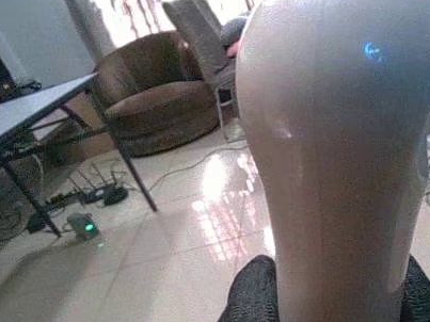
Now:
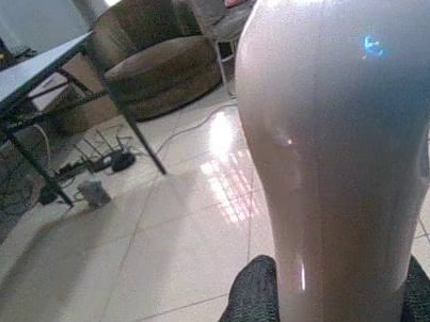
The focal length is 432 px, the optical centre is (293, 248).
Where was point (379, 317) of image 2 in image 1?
on the gripper
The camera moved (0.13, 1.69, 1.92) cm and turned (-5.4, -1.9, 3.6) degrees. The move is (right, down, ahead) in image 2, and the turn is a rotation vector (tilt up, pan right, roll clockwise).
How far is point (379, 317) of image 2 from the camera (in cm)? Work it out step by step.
In image 1: it moves with the camera, so can't triangulate
Depth by eye ≈ 6.1 cm
